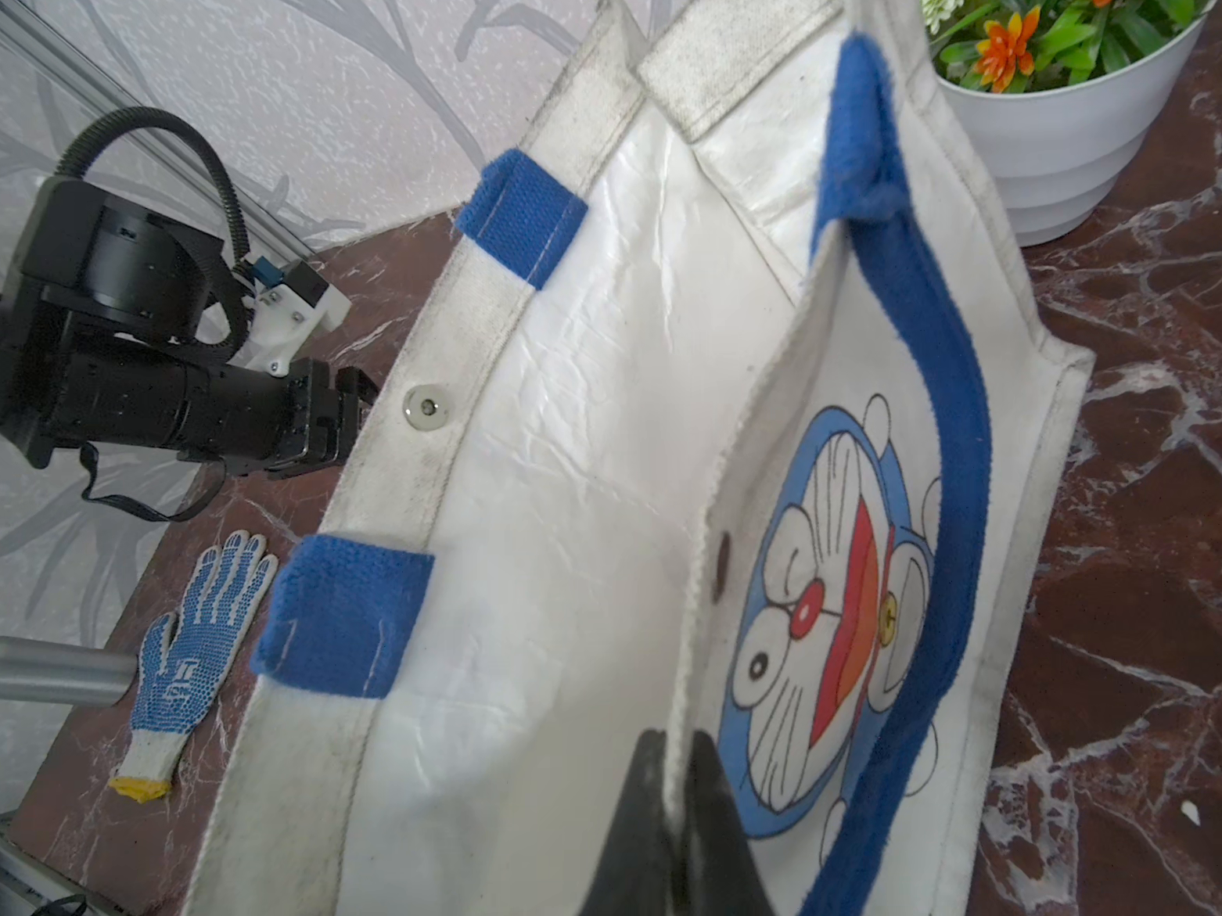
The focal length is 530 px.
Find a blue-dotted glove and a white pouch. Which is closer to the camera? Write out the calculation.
Blue-dotted glove: at (184, 662), depth ~ 49.7 cm
White pouch: at (763, 206), depth ~ 18.9 cm
Comparison: 18.9 < 49.7
Answer: white pouch
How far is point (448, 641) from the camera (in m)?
0.193
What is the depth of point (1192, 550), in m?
0.253
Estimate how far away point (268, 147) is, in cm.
69.3
